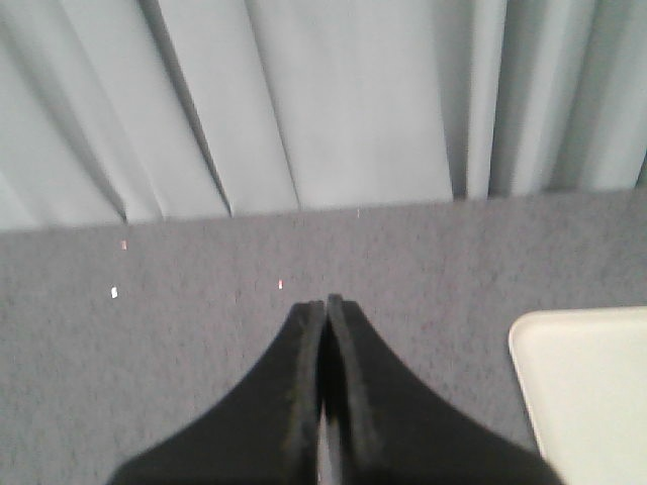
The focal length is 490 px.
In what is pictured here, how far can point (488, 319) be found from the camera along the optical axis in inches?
18.36

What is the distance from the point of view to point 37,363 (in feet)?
1.59

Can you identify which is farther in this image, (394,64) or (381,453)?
(394,64)

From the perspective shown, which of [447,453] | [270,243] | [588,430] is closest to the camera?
[447,453]

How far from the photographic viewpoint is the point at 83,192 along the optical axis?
2.019ft

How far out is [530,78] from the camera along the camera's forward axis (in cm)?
53.3

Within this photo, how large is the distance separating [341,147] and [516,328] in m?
0.27

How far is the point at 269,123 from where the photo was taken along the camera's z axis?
1.772 ft

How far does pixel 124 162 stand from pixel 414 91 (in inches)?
13.61

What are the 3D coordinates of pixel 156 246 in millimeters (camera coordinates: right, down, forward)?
(-203, 31, 602)

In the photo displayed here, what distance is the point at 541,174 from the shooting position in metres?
0.61

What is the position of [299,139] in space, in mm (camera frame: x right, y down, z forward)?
(-29, -93, 576)

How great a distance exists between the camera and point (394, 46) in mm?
483

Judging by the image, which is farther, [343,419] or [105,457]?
[105,457]

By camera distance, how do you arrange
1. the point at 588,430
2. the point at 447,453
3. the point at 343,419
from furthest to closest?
the point at 588,430
the point at 343,419
the point at 447,453

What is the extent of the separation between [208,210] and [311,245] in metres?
0.15

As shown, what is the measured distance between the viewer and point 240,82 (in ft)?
1.65

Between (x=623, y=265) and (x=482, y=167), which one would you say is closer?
(x=623, y=265)

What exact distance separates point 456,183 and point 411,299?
187mm

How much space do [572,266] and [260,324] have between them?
12.62 inches

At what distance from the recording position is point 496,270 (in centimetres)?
51.3

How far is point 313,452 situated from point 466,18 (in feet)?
1.61

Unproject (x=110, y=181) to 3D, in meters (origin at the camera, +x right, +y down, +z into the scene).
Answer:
(-0.263, -0.048, 0.615)
